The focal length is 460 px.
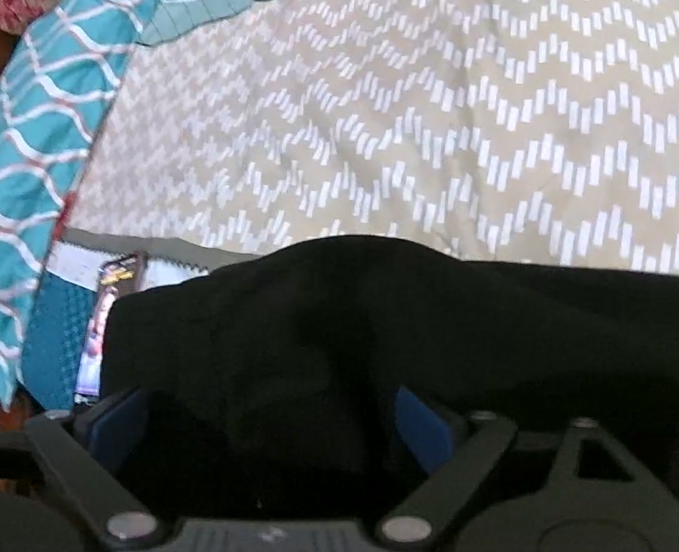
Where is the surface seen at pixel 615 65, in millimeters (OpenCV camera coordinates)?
(150, -108, 195)

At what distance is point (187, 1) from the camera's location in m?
0.52

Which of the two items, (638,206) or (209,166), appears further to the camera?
(209,166)

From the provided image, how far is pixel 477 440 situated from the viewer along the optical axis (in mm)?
88

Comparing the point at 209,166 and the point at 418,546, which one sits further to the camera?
the point at 209,166

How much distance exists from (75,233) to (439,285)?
465 millimetres

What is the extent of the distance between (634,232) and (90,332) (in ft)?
1.36

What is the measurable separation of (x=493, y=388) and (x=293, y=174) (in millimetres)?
197

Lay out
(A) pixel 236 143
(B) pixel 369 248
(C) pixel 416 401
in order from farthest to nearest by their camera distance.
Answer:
(A) pixel 236 143 → (B) pixel 369 248 → (C) pixel 416 401

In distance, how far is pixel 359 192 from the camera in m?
0.25

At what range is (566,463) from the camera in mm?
75

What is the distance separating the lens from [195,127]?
0.38 m

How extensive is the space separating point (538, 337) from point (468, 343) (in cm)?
2.2

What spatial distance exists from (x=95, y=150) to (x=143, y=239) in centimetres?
23.7

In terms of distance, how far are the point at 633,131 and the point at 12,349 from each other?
65.3 cm

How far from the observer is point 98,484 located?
0.06 metres

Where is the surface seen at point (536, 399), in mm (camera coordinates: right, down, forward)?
(59, 36, 125)

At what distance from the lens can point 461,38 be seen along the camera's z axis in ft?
0.82

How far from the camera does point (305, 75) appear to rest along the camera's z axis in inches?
12.29

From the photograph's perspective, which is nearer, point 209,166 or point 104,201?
point 209,166

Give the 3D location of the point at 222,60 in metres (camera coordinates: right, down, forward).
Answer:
(-0.108, -0.210, 0.405)

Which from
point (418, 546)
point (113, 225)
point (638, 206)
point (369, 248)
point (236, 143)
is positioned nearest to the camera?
point (418, 546)

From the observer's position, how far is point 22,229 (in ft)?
1.58
